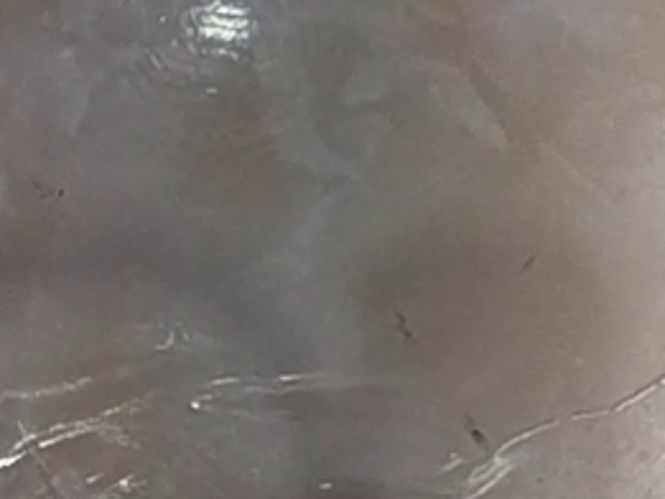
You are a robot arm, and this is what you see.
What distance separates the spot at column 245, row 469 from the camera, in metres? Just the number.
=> 0.12
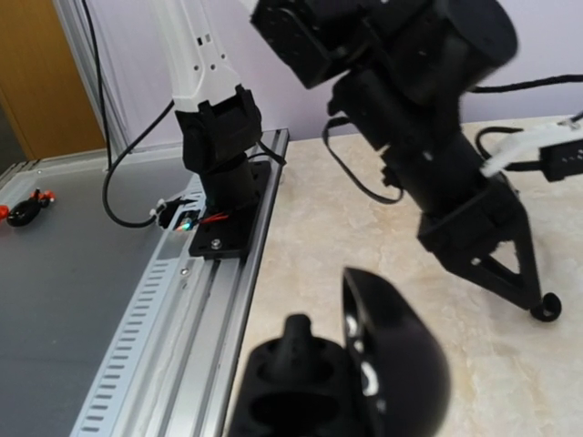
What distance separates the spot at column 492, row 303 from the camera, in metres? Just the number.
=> 0.38
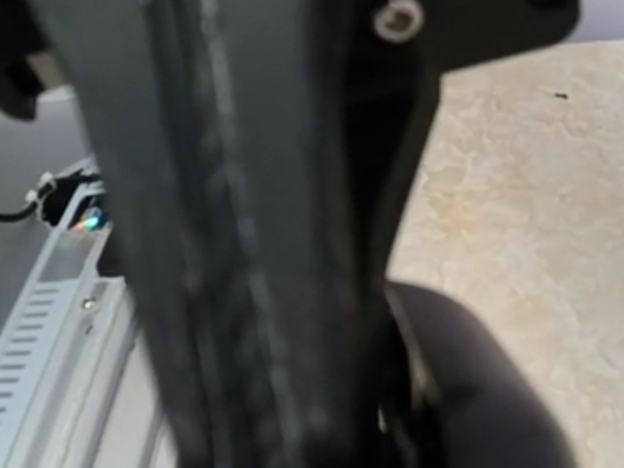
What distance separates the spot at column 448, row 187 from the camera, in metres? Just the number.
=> 0.55
